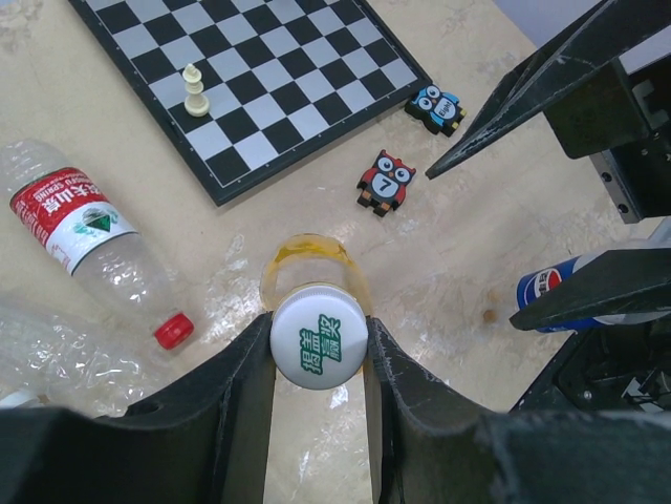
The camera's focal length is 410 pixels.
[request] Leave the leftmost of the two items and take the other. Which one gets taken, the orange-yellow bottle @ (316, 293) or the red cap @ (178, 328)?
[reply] the orange-yellow bottle
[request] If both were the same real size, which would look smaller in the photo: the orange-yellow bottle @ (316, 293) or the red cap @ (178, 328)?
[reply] the red cap
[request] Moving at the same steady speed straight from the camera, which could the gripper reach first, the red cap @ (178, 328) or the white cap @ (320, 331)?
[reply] the white cap
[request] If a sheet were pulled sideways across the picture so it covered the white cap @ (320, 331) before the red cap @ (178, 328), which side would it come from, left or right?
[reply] right
